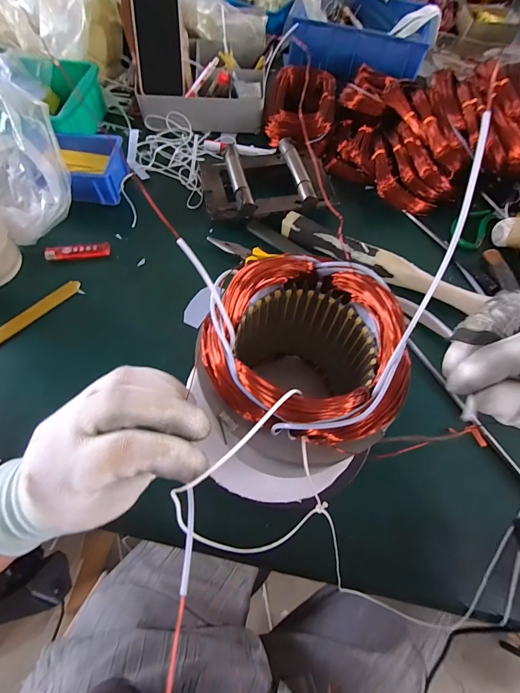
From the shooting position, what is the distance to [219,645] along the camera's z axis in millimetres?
380

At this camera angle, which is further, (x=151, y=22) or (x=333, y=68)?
(x=333, y=68)

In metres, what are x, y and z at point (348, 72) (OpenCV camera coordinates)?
(0.196, -0.605, 0.708)

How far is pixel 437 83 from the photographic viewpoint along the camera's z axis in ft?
1.842

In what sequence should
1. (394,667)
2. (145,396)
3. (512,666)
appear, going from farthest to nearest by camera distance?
1. (512,666)
2. (394,667)
3. (145,396)

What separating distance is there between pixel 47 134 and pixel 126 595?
61.9 cm

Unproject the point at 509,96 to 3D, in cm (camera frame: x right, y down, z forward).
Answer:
(41.4, -41.5, 53.2)

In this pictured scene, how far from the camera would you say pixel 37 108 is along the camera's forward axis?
0.411m

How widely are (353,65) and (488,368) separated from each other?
2.707ft

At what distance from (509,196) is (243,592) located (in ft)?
2.548

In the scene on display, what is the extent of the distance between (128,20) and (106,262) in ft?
1.334

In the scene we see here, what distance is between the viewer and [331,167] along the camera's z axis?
1.855ft

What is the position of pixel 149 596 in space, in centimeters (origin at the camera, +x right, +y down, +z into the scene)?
(-14.2, 32.3, 41.3)

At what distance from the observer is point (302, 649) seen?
0.439m

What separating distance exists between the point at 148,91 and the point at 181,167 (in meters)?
0.143

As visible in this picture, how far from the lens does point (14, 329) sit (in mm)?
403

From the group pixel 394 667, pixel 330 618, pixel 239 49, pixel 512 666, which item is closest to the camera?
pixel 394 667

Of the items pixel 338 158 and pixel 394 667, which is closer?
pixel 394 667

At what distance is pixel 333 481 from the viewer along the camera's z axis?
320 millimetres

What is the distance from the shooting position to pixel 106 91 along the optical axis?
1.969 ft

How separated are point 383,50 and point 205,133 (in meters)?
0.429

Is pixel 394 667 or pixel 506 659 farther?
pixel 506 659

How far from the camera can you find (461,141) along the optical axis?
0.517 metres
